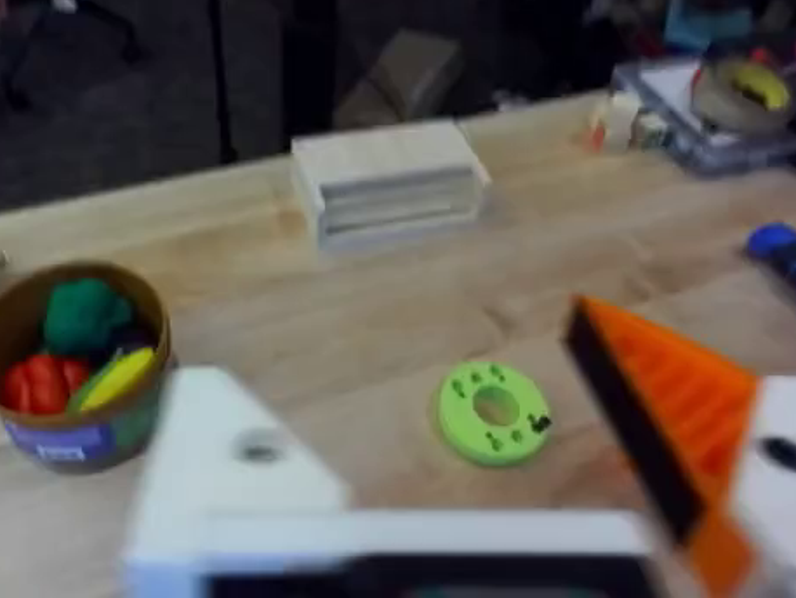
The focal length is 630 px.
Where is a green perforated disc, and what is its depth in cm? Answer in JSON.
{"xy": [490, 404], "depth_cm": 53.2}
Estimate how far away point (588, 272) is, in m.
0.635
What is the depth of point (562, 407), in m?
0.536
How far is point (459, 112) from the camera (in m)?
2.357
